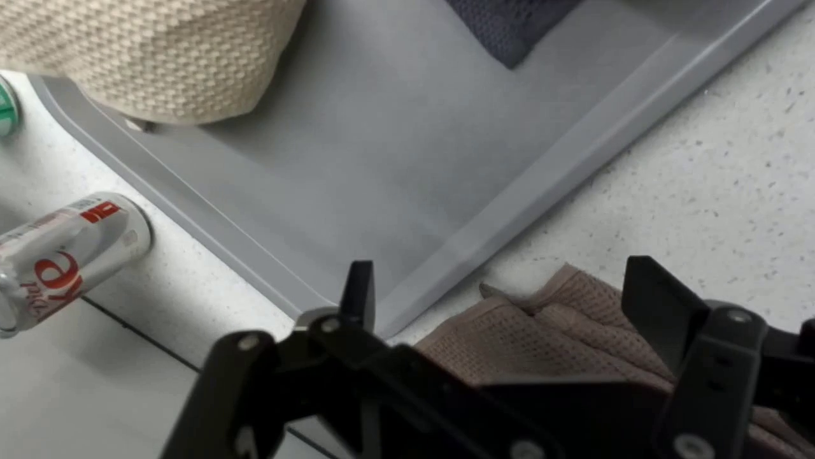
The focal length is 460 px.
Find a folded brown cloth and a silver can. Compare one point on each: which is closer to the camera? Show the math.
Folded brown cloth: pixel (540, 338), depth ≈ 24.4 cm
Silver can: pixel (76, 262), depth ≈ 29.8 cm
Depths: 24.4 < 29.8
Closer: folded brown cloth
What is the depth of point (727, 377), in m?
0.083
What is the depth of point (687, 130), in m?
0.218
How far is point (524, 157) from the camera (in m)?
0.243
